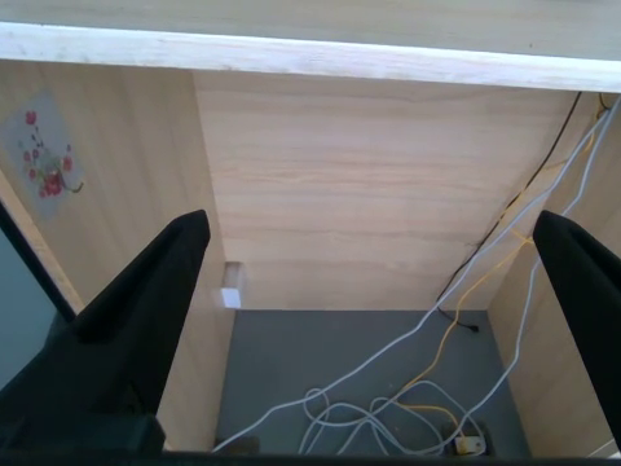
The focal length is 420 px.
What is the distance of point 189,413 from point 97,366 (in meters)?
0.76

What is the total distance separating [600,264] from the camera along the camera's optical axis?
0.10 meters

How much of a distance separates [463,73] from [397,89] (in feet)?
1.68

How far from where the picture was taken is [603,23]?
0.26m

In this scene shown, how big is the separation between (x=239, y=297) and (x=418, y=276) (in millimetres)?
446

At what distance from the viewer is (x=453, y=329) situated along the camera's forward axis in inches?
44.19

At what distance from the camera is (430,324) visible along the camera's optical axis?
113.5 centimetres

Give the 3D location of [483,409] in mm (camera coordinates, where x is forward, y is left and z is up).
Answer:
(1001, -423, -436)

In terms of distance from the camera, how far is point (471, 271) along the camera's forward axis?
1.05 meters

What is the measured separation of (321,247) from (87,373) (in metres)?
0.92

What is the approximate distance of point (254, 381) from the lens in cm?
104.1

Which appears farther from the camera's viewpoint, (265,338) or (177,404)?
(265,338)

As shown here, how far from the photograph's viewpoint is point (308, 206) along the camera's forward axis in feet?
2.96

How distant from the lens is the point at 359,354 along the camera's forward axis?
1.08 m

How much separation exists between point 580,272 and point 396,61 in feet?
0.56

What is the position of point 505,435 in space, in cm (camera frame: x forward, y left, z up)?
(96.7, -46.4, -48.5)

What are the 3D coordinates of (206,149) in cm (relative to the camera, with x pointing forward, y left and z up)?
(79.1, 18.8, 14.9)

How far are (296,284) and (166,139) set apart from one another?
0.59 metres

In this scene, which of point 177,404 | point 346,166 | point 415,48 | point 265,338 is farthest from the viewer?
point 265,338

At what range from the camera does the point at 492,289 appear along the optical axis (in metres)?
1.10

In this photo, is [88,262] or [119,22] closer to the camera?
[119,22]

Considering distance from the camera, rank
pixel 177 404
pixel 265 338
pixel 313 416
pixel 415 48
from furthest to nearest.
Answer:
1. pixel 265 338
2. pixel 313 416
3. pixel 177 404
4. pixel 415 48

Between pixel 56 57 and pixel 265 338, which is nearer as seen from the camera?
pixel 56 57
